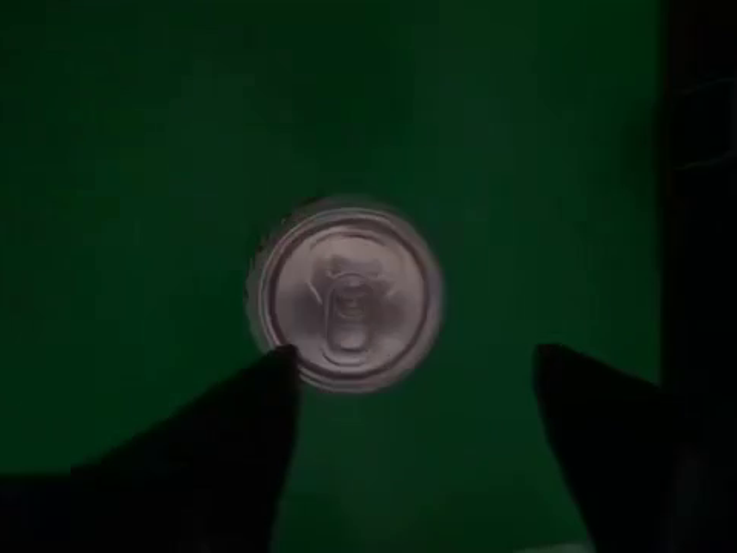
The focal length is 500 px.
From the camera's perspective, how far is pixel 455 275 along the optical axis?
0.284m

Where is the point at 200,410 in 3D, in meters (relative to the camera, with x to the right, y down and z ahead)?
(-0.025, 0.020, 0.073)

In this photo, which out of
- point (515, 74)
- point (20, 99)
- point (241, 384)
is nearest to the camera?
point (241, 384)

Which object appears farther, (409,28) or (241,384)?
(409,28)

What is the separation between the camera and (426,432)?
0.283m

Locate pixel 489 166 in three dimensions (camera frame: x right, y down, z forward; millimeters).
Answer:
(69, -63, 285)

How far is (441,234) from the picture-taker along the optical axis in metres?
0.282

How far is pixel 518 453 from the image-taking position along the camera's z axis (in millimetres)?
294

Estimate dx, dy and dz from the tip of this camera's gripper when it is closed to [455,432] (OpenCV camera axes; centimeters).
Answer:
(4.0, 7.0, 17.7)

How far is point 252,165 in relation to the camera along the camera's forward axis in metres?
0.262

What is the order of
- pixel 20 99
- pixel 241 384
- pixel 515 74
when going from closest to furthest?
pixel 241 384 < pixel 20 99 < pixel 515 74

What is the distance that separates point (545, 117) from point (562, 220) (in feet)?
0.200

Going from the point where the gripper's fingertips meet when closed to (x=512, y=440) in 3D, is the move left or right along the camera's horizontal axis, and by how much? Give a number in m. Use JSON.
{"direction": "right", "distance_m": 0.075}

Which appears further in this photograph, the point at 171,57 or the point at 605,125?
the point at 605,125

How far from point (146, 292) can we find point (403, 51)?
0.188m

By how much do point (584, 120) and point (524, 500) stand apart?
229 millimetres

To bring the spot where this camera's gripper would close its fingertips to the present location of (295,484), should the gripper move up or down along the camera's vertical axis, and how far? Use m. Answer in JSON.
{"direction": "down", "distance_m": 0.094}

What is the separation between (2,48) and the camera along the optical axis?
0.239m

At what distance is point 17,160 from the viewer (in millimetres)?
241

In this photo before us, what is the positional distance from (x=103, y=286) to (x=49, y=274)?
26 millimetres

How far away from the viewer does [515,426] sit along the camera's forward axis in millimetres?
293

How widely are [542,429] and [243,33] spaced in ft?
0.915

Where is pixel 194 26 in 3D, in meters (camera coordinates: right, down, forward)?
(-0.089, -0.128, 0.254)

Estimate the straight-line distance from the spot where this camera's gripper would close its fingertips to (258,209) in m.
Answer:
0.177

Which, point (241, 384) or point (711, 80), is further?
point (711, 80)

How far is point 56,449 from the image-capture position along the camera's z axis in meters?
0.249

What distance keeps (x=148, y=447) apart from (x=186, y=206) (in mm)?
212
